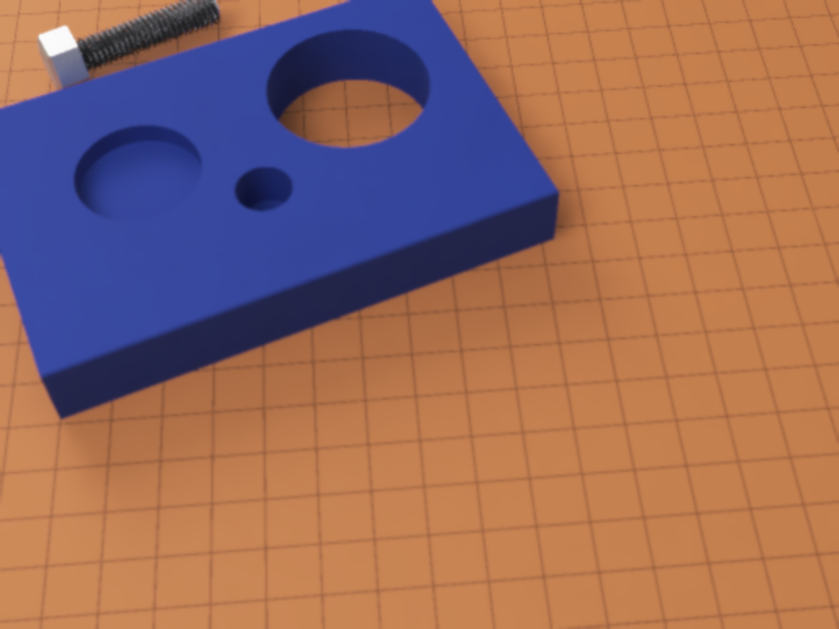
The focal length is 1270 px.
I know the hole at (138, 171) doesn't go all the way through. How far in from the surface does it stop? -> 0.6 centimeters.
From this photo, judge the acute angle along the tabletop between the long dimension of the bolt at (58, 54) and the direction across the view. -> 29°.
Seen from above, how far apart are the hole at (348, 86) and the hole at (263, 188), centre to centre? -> 3.9 centimeters.
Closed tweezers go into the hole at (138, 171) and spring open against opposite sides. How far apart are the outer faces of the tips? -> 3.1 centimeters.
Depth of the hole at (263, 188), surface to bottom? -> 1.3 centimeters.
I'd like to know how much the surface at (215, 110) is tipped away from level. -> 0°.
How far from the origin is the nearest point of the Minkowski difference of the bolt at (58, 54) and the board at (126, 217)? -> 1.2 centimeters.
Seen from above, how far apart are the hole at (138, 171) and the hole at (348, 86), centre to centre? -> 5.8 centimeters.
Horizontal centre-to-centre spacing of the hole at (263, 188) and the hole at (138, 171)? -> 3.2 centimeters.
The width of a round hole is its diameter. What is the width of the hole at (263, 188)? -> 1.4 centimeters.
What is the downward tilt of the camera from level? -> 55°.
